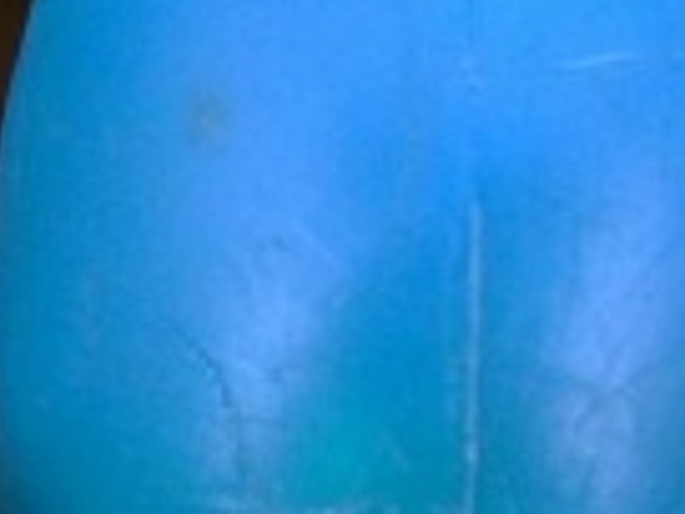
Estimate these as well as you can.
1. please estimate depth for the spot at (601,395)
0.064m.
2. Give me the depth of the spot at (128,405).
0.065m.
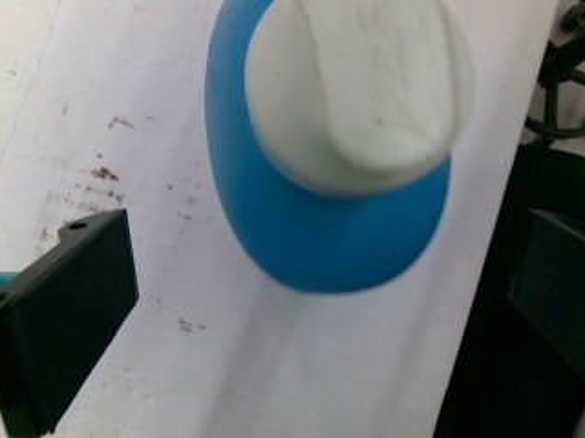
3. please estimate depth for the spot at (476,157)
0.252m.
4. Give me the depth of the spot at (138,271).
0.236m.
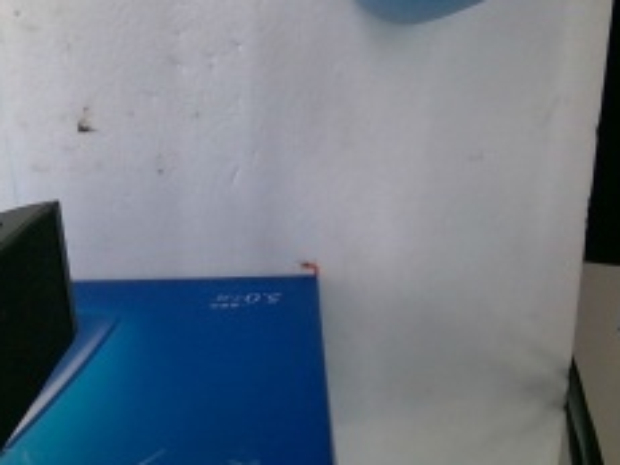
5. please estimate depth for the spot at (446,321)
0.323m.
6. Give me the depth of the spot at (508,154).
0.296m.
